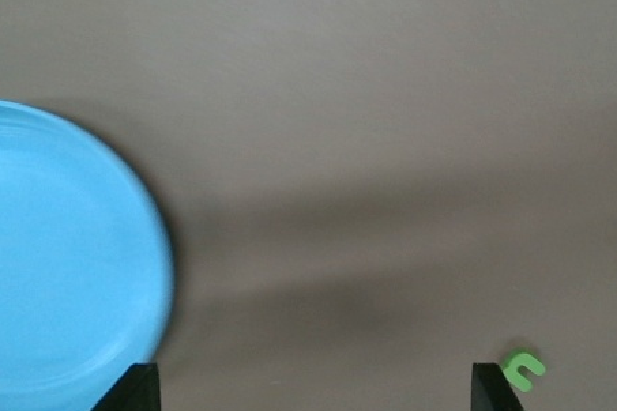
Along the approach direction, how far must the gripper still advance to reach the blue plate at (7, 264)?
14.7 cm

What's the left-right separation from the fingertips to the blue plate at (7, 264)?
19.4 cm to the left

